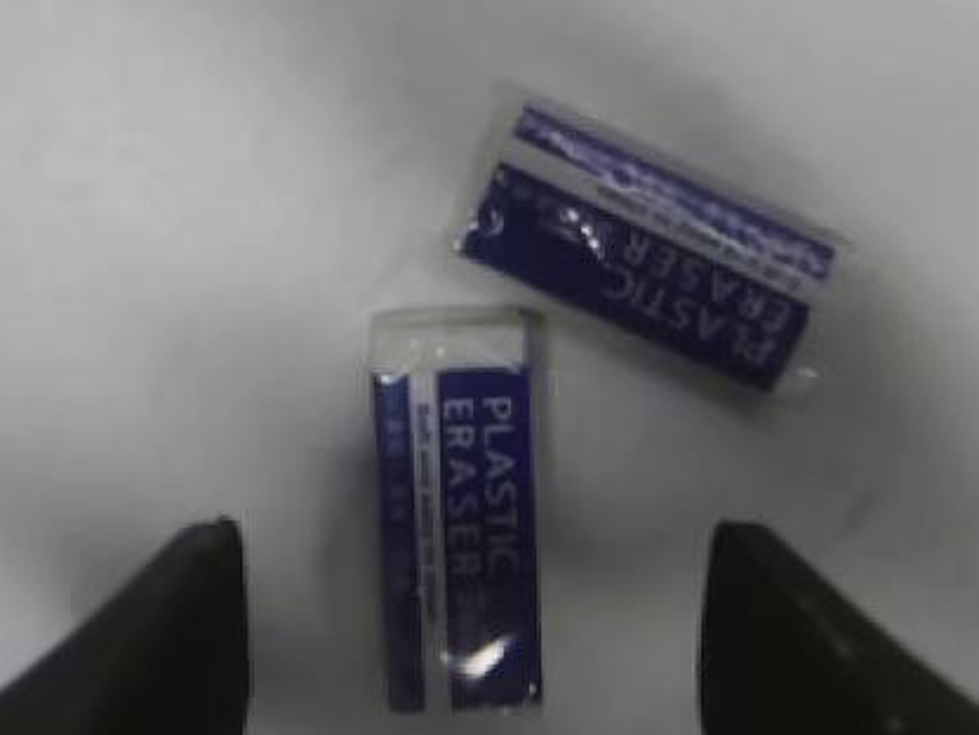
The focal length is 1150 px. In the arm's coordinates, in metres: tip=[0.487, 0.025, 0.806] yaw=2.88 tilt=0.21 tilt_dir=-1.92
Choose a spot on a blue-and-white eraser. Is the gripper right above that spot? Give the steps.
Blue-and-white eraser: pixel (455, 385)
Spot straight below the gripper: (466, 539)
Error right in the picture ≈ -0.002 m
Error up in the picture ≈ 0.020 m
Picture right, in the arm's axes = (cos(yaw), sin(yaw)) = (cos(2.88), sin(2.88)) = (-0.966, 0.259)
Picture up, in the arm's axes = (-sin(yaw), cos(yaw)) = (-0.259, -0.966)
Move = error right * picture right + error up * picture up = -0.002 * (-0.966, 0.259) + 0.020 * (-0.259, -0.966) = (-0.003, -0.020) m
Goal = tip + move = (0.487, 0.025) + (-0.003, -0.020) = (0.484, 0.005) m
Length of the move = sqrt((-0.003)^2 + (-0.020)^2) = 0.02022 m
Lined up (within 0.02 m)? 0.02022 >= 0.02, so no
